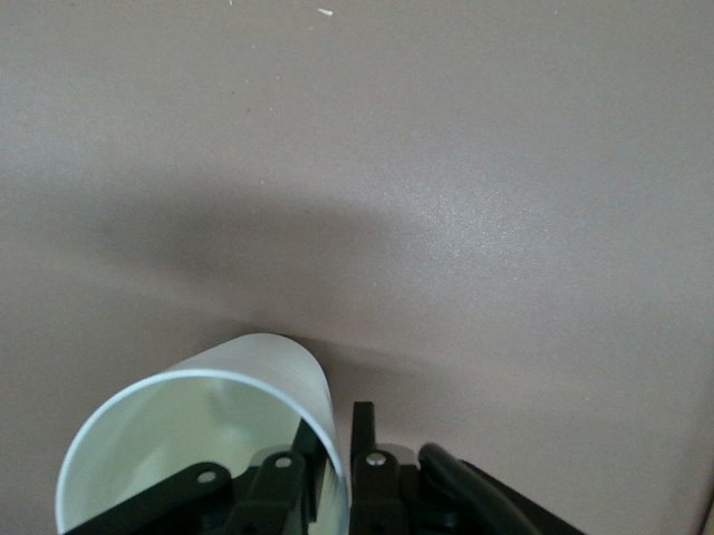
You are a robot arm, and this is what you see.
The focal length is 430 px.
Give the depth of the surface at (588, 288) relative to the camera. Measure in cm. 19.1 cm
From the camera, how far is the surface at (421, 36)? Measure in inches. 7.1 in
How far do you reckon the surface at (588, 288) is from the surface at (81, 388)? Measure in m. 0.230 m
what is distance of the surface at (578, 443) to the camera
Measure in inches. 7.8 in
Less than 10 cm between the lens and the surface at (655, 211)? no
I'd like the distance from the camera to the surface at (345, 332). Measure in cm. 19.1 cm
